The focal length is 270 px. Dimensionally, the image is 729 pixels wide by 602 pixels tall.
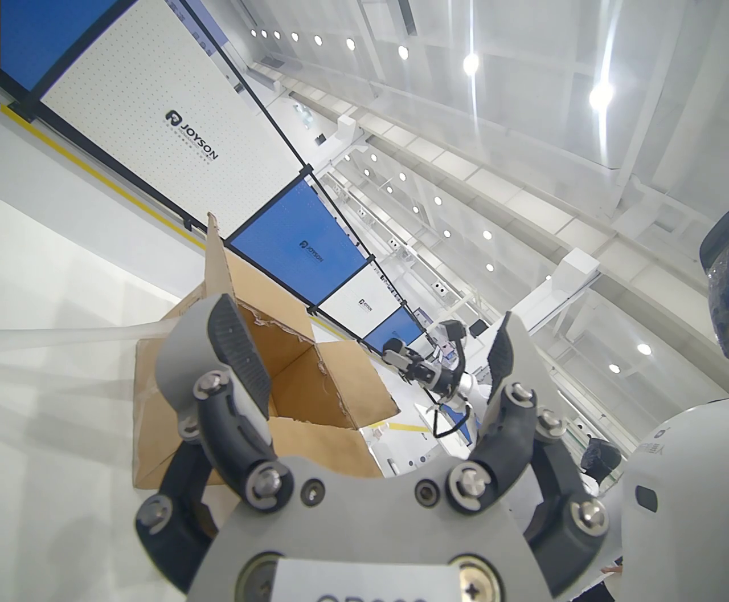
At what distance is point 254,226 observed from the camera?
2594mm

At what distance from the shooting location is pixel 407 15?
4.444 m

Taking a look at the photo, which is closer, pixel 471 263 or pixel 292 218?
pixel 292 218

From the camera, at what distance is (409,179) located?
7.242 meters

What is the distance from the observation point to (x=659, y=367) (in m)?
4.603

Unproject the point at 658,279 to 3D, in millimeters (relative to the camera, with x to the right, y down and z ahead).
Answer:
(4608, -355, 4014)

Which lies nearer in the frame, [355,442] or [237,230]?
[355,442]

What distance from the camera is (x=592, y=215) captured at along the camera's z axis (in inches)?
183.23

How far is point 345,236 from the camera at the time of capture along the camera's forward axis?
10.648ft

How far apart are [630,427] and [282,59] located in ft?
42.616

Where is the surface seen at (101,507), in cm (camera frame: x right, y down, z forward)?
(-28.3, 21.6, 25.9)

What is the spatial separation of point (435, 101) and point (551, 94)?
95.26 inches

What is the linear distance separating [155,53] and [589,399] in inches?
343.87

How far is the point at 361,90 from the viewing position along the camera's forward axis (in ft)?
22.163

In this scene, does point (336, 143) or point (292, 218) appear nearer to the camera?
point (292, 218)

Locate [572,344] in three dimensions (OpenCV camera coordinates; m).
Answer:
(4.965, 1.030, 6.489)

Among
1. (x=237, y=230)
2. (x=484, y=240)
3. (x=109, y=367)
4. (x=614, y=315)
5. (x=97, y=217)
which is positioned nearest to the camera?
(x=109, y=367)

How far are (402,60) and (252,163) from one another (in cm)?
515.7

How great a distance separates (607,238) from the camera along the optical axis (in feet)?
14.955

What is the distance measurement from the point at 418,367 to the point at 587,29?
194.99 inches

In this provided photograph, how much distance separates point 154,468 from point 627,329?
684.9 centimetres

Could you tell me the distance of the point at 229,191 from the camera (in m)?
2.266

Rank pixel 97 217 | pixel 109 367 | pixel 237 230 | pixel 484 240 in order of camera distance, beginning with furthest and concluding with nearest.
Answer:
1. pixel 484 240
2. pixel 237 230
3. pixel 97 217
4. pixel 109 367
